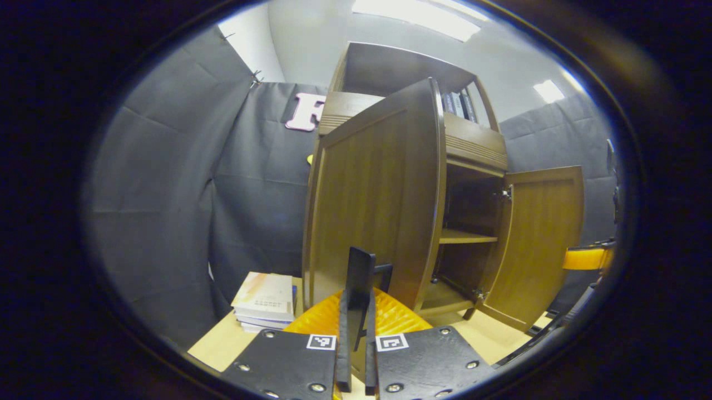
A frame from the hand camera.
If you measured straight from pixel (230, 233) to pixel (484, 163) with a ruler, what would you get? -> Around 1090mm, point to point.
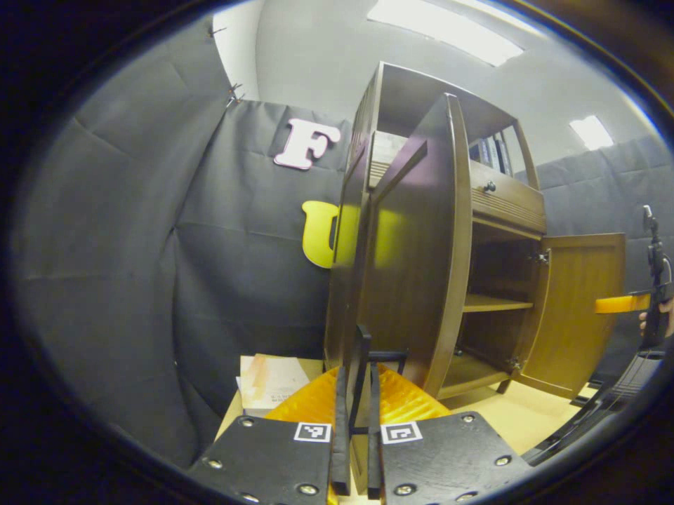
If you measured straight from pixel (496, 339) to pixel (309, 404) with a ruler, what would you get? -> Around 828mm, point to point.
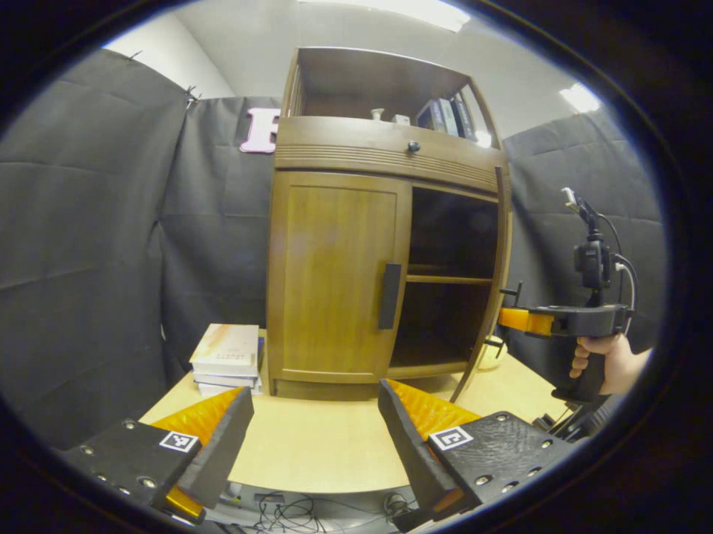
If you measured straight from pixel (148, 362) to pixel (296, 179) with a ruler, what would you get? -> Around 977mm, point to point.
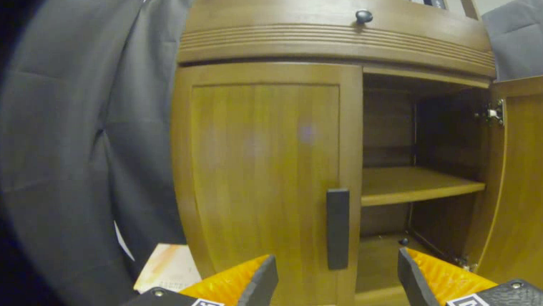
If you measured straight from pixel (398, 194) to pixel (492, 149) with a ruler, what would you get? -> Around 227mm, point to point.
